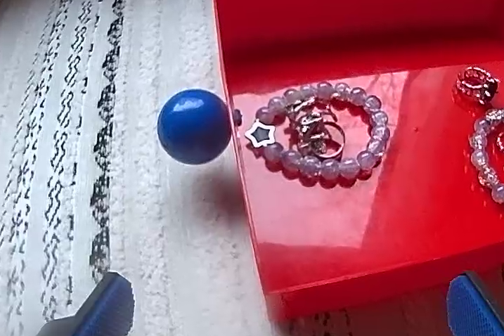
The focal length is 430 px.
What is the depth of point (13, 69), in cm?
26.5
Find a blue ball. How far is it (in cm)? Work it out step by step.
Position in the image: (194, 121)
Edge pixels: (157, 127), (232, 127)
Apparent size = 232 - 157 = 75 px
Actual size ≈ 3.3 cm
Depth = focal length · actual size / apparent size = 430 · 3.3 / 75 = 18.9 cm
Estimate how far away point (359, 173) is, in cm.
21.5
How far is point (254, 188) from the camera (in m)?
0.21
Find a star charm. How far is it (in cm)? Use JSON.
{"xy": [260, 134], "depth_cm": 22.1}
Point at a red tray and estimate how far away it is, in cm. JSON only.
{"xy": [397, 29], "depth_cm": 26.9}
